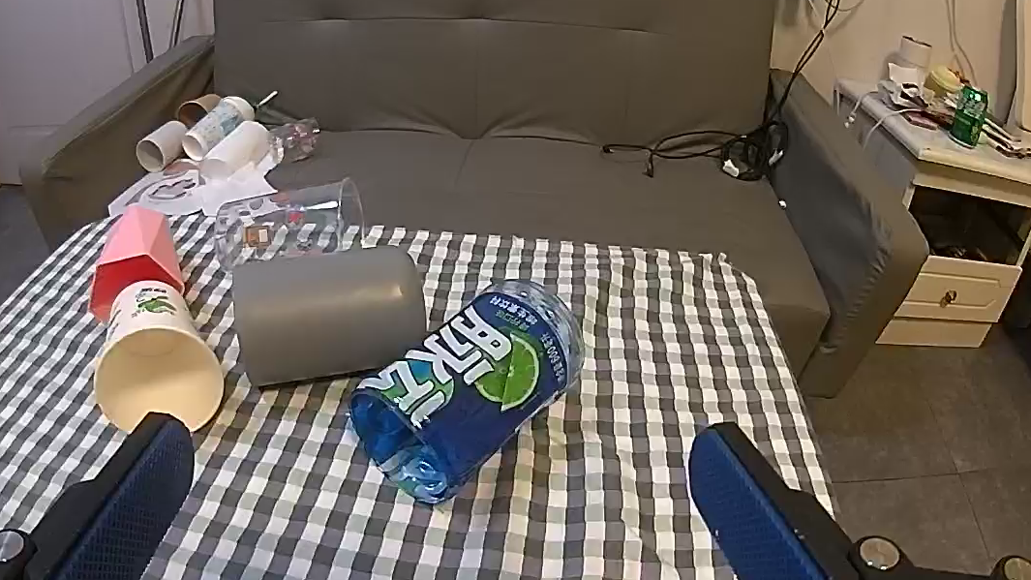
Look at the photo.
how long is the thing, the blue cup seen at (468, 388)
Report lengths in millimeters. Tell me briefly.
The object referred to as the blue cup seen at (468, 388) is roughly 126 millimeters long.
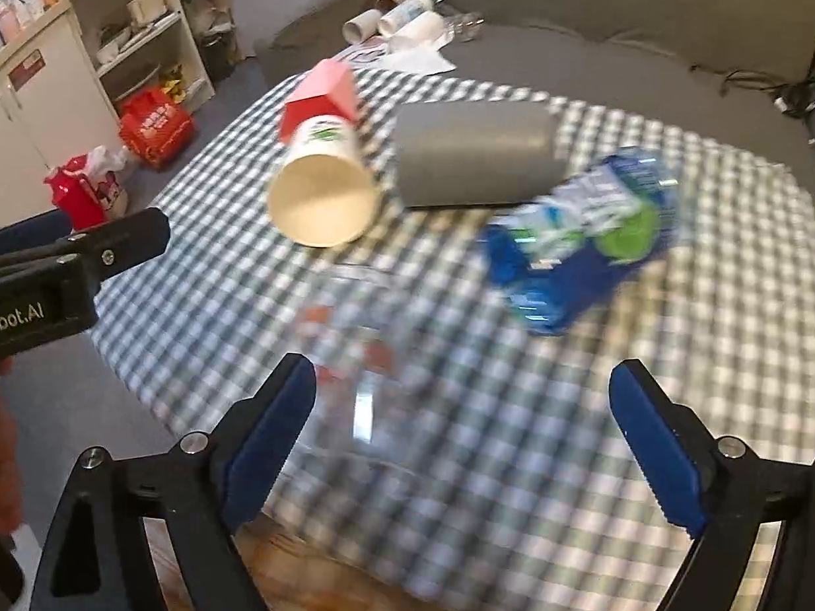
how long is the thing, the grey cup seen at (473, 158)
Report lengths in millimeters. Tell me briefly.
The object referred to as the grey cup seen at (473, 158) is roughly 97 millimeters long.
